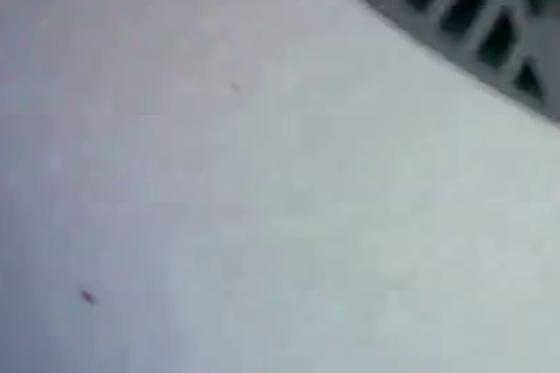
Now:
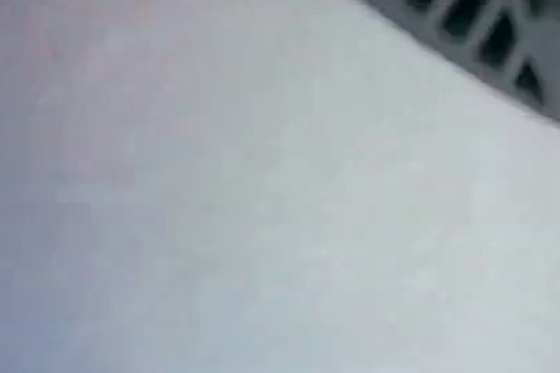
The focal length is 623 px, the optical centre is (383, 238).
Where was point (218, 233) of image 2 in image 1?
[138, 249]
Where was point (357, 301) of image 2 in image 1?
[285, 302]
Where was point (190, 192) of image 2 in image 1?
[105, 210]
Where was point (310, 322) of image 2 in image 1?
[239, 329]
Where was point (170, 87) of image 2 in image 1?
[78, 105]
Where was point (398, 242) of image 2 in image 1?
[322, 238]
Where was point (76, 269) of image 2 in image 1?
out of view
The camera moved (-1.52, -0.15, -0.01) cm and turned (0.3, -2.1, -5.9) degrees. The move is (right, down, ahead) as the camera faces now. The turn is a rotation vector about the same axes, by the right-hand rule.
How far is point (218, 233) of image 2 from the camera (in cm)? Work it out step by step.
In image 1: (138, 249)
Lens distortion: small
Without the rotation = (138, 249) rotated by (-0.3, 2.1, 5.9) degrees = (164, 228)
Disparity in x = 164 - 218 = -54 px
Pixels from centre = 164 - 383 = -219 px
Depth = (focal length * move right - pixels from centre * move ahead) / disparity = (623 * (-1.52) - (-219) * (-0.01)) / (-54) = (-946.96 - 2.19) / (-54) = -949.15 / (-54) = 17.6 cm
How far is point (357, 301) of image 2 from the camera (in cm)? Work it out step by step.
In image 1: (285, 302)
Lens distortion: small
Without the rotation = (285, 302) rotated by (-0.3, 2.1, 5.9) degrees = (302, 296)
Disparity in x = 302 - 357 = -55 px
Pixels from centre = 302 - 383 = -81 px
Depth = (focal length * move right - pixels from centre * move ahead) / disparity = (623 * (-1.52) - (-81) * (-0.01)) / (-55) = (-946.96 - 0.81) / (-55) = -947.77 / (-55) = 17.2 cm
